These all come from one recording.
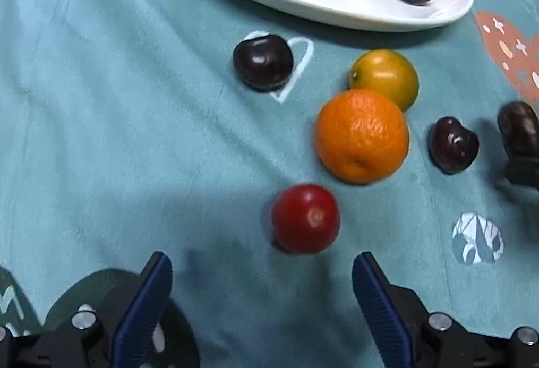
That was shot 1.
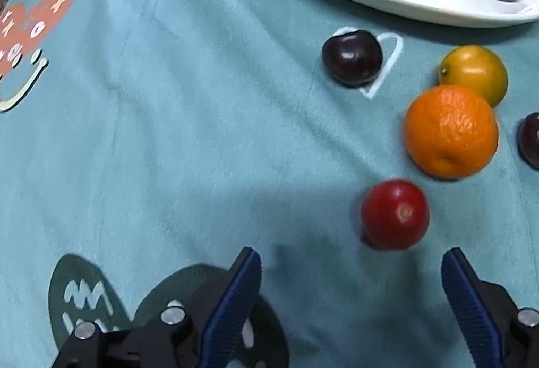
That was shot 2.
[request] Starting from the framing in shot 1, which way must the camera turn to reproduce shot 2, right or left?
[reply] Left
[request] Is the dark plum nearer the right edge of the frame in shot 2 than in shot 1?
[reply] Yes
